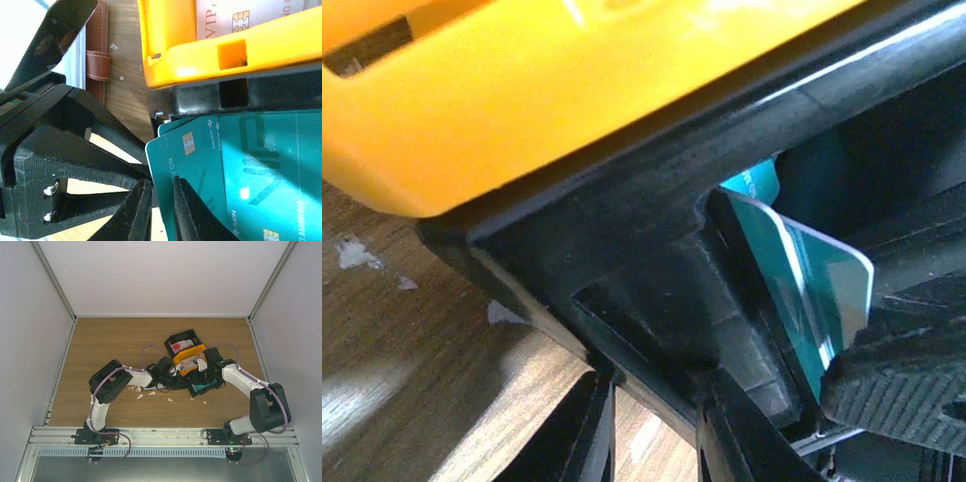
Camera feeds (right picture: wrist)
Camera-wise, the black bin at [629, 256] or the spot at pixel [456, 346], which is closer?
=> the black bin at [629, 256]
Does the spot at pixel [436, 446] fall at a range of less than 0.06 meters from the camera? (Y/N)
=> N
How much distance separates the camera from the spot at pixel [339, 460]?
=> 7.5 centimeters
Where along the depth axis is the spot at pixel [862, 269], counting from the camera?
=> 6.8 centimeters
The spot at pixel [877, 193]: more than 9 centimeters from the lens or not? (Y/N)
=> Y
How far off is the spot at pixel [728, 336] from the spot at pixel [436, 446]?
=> 5.5 centimeters
